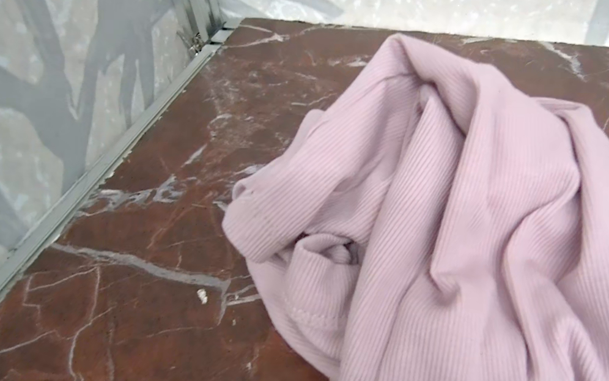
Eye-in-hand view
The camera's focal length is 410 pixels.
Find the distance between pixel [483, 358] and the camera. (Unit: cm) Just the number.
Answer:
12.5
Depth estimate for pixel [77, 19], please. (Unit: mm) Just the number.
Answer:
365
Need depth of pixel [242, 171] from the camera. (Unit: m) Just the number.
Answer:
0.275
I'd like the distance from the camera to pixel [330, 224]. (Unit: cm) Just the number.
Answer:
17.1
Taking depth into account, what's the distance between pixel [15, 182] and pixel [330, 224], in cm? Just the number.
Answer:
25.9
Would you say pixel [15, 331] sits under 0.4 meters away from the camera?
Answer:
yes
